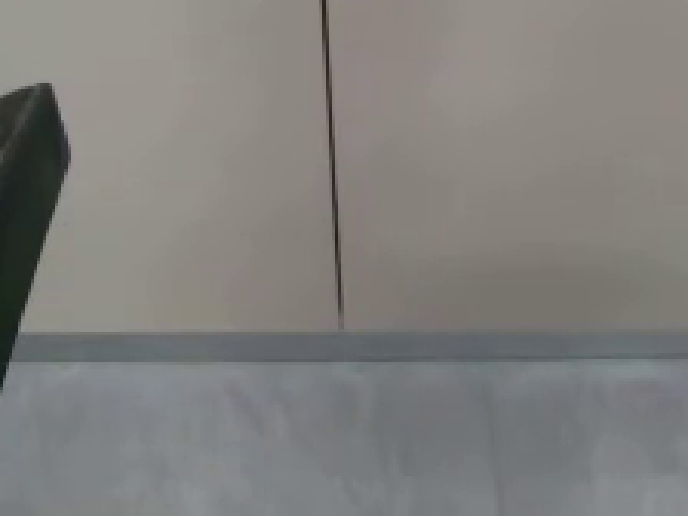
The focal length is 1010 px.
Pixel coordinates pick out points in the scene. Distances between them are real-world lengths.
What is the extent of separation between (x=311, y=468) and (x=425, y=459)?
3.53 inches

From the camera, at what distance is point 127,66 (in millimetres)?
581

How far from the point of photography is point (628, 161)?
0.63 m

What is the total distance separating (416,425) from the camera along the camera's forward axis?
828 millimetres

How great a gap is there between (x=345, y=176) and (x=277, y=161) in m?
0.04

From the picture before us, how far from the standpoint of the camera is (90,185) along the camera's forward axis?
654mm

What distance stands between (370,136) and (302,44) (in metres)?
0.08

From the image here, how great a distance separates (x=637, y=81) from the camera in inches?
23.06

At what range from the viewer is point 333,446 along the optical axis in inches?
32.19

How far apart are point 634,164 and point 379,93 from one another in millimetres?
174

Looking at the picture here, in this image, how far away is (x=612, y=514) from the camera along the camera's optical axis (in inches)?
30.58

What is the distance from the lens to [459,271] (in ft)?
2.35

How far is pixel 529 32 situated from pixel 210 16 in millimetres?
180

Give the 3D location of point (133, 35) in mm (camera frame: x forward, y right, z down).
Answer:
(563, -120, -127)

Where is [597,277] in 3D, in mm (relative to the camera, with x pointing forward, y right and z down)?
(723, 182, 13)

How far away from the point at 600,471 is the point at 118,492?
37.4 centimetres

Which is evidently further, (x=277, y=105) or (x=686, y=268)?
(x=686, y=268)

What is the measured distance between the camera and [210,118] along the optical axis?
1.998ft

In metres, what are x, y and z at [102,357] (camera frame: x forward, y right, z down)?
(0.872, -0.206, 0.083)

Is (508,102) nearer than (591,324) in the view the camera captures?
Yes
